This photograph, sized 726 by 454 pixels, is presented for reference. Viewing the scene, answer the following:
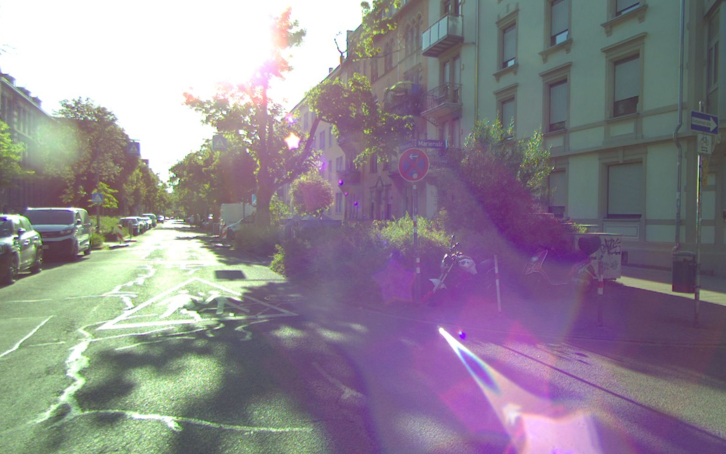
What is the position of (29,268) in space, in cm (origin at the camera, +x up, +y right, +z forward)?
(-101, -843, 1269)

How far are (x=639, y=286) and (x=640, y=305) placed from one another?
207cm

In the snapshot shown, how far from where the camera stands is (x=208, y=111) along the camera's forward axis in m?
24.4

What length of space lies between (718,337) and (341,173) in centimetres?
3621

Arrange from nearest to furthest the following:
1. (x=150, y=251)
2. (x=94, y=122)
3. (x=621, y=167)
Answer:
(x=621, y=167) < (x=150, y=251) < (x=94, y=122)

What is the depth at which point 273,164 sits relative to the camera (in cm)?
2475

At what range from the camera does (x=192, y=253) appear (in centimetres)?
1754

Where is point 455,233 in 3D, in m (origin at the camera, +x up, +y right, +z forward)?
(-0.12, 1.90, 10.10)

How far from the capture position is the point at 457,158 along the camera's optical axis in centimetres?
1097

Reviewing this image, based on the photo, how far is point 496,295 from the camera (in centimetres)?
946

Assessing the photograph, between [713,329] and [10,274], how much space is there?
46.0 ft

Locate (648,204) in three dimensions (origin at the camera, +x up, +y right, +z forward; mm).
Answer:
(690, 8994, 15418)

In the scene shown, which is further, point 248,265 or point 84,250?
point 84,250

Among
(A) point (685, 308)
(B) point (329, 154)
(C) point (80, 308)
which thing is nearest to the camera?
(C) point (80, 308)

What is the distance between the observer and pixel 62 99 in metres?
34.6

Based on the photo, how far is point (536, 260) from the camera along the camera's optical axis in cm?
982

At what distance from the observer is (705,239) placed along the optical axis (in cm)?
1407

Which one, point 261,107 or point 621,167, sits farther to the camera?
point 261,107

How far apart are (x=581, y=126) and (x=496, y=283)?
11.3m

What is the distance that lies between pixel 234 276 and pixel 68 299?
13.0 ft

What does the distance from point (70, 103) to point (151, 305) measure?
3306 centimetres

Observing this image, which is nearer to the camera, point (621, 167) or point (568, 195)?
point (621, 167)

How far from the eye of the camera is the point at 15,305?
789 centimetres
